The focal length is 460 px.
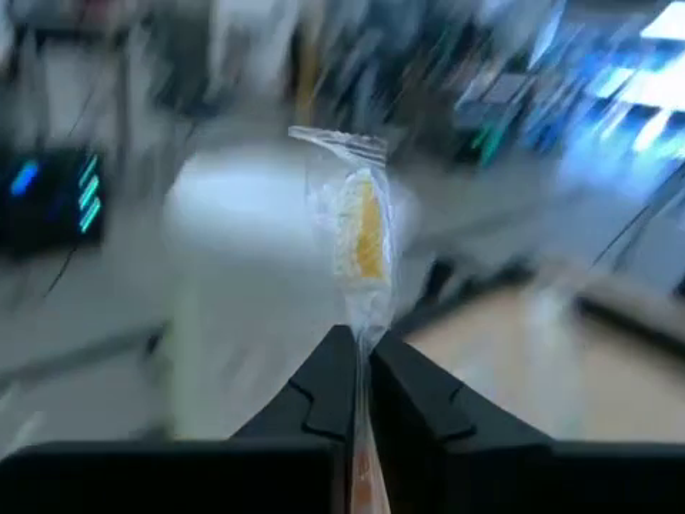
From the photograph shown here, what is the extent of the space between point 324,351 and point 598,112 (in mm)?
5036

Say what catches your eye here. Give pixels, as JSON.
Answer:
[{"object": "wrapped toothbrush", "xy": [353, 234]}]

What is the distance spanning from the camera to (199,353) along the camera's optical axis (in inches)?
6.80

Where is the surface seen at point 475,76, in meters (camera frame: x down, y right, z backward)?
(-1.640, 1.206, -4.277)

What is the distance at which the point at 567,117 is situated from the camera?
440.6cm

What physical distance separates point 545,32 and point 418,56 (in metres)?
1.154

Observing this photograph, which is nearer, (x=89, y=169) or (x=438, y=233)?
(x=89, y=169)

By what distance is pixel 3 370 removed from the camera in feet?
4.568

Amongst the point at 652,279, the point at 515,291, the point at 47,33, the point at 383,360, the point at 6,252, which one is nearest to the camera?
the point at 383,360

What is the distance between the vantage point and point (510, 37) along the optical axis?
418.4 centimetres

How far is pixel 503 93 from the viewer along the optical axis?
4.375 m

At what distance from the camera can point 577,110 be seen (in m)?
4.373

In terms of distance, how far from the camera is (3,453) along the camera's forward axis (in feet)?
3.790

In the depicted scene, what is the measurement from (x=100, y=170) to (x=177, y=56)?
152.2 centimetres

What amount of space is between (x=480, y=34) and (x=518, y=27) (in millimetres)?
348

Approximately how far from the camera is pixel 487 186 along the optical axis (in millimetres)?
4194

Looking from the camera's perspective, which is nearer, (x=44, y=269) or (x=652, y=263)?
(x=44, y=269)

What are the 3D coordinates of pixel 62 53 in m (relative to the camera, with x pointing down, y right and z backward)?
(-1.169, -1.610, -2.549)
